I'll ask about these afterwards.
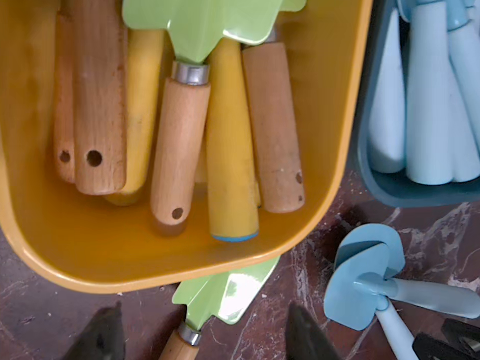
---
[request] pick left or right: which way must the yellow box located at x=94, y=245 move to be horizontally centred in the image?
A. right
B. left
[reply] A
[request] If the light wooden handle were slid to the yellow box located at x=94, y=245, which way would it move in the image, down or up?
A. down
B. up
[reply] A
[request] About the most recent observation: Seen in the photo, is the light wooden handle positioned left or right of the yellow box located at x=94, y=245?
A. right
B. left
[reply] A
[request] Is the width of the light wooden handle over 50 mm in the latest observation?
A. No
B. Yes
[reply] A
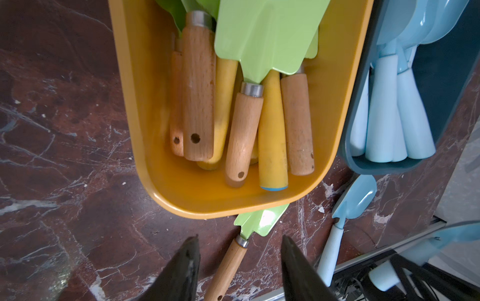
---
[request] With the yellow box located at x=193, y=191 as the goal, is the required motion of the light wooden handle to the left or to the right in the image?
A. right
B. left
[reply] B
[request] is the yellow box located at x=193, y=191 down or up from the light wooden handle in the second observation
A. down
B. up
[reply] A
